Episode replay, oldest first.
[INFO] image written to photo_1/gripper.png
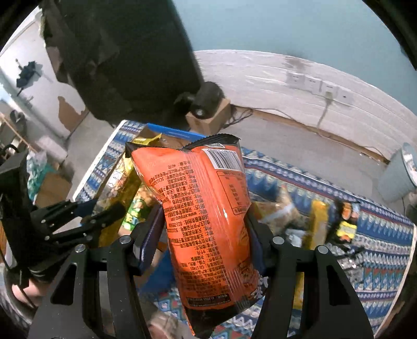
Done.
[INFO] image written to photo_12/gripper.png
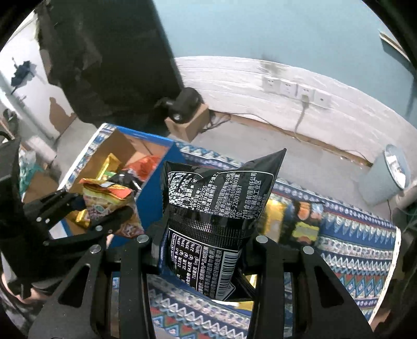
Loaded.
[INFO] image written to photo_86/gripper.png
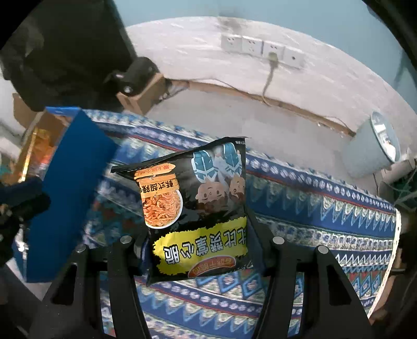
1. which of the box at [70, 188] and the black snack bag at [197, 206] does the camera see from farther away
The box.
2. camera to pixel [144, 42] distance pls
I'd estimate 60 centimeters.
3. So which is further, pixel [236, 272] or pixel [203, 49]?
Pixel [203, 49] is deeper.
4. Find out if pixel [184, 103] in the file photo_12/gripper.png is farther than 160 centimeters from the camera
no
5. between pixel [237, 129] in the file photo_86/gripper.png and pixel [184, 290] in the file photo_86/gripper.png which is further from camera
I'd go with pixel [237, 129] in the file photo_86/gripper.png.
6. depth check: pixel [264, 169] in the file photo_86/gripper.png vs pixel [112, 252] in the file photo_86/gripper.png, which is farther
Pixel [264, 169] in the file photo_86/gripper.png sits farther back.
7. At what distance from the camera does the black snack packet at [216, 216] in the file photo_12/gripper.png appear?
Estimated at 8 centimeters.
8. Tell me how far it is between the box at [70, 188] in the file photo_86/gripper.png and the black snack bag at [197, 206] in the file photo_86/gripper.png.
They're about 22 centimeters apart.
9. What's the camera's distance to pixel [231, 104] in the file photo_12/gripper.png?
Depth: 88 centimeters.
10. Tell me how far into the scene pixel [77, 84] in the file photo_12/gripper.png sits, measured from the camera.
It's 46 centimeters away.
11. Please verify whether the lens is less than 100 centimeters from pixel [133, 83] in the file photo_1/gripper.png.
yes
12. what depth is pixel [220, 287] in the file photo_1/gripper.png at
Looks like 7 centimeters.
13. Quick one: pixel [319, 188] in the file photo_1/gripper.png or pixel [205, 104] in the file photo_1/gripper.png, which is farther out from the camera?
Pixel [205, 104] in the file photo_1/gripper.png sits farther back.
